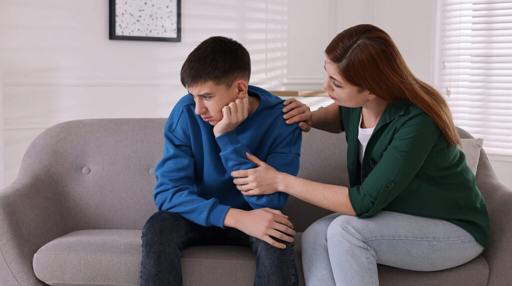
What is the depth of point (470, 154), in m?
1.784
